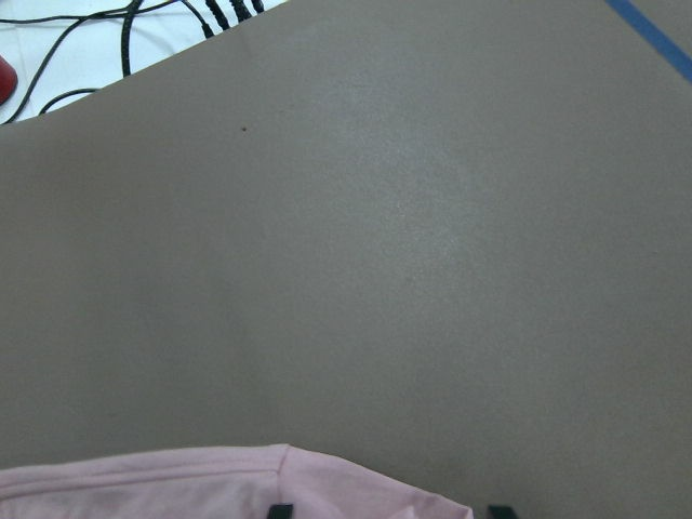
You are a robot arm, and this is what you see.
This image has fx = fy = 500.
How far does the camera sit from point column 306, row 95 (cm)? Roughly 28 centimeters from the viewpoint.
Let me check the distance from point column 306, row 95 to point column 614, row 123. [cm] Close to 16 centimeters.
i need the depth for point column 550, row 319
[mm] Point column 550, row 319 sits about 212 millimeters away.
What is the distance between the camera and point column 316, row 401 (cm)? Estimated at 21 centimeters.
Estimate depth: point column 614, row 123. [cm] Approximately 25 centimeters.
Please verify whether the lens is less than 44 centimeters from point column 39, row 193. yes
